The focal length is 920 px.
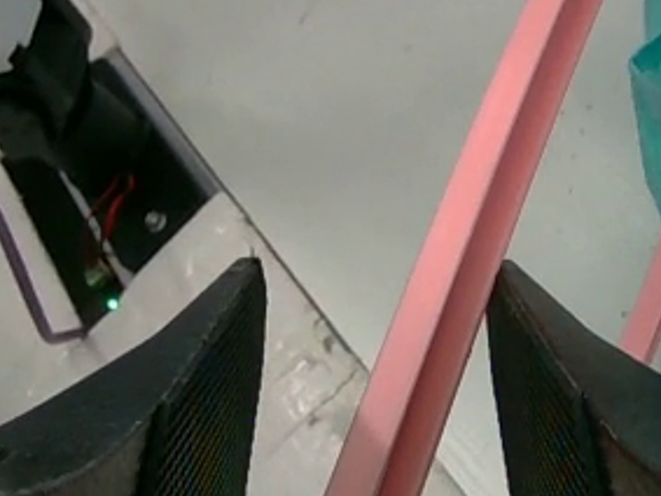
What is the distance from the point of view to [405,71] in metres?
0.579

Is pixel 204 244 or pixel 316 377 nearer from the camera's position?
pixel 316 377

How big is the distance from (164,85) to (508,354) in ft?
1.972

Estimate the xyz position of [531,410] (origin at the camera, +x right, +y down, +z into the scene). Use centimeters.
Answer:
(2.3, 1.8, 10.6)

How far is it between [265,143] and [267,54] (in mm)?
77

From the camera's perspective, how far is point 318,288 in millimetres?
541

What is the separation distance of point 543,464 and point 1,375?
589 mm

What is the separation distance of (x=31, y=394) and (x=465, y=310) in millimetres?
541

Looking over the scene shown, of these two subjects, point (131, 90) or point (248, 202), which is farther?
point (131, 90)

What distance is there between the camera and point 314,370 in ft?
1.688

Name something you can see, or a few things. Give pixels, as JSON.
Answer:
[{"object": "hanger bar", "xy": [557, 8]}]

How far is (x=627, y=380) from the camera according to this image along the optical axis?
9.4 cm

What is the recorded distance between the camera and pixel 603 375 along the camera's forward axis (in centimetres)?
9.5

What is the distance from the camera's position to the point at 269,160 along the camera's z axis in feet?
1.983

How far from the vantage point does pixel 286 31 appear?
64.9 centimetres

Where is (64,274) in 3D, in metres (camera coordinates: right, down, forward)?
(-0.181, 0.017, 0.647)

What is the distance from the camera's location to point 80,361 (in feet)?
1.964
